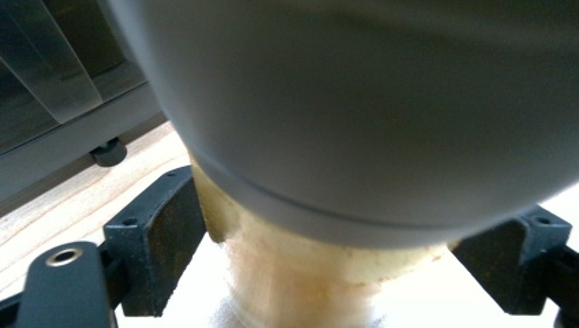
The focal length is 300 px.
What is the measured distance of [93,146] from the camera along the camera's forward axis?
102mm

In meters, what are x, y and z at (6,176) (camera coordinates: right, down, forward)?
(-0.081, 0.004, 0.084)

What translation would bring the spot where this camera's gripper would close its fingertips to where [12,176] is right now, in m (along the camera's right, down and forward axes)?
(-0.090, -0.004, -0.028)

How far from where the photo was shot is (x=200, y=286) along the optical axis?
87mm

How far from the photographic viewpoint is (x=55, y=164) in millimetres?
94

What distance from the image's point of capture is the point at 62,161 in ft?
0.31

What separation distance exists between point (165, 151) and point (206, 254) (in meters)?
0.05

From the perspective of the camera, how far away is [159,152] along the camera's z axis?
0.11 m

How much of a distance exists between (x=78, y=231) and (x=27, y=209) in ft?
0.07

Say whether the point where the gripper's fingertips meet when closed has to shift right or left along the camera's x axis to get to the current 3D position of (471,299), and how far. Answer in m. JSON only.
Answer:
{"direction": "right", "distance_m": 0.045}

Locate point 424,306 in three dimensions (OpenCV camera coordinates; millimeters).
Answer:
(40, 42, 87)

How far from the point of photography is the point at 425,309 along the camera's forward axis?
0.285 ft

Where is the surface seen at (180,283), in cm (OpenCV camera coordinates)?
(-3.2, 3.5, 8.8)

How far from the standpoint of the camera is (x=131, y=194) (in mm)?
103

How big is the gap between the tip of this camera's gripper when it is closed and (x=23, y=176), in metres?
0.09

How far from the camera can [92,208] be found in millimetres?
99

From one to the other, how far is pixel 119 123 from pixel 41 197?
0.116ft

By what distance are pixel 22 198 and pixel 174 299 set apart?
0.208 ft

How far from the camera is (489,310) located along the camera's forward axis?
0.09 metres

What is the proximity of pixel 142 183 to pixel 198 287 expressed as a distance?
1.69 inches
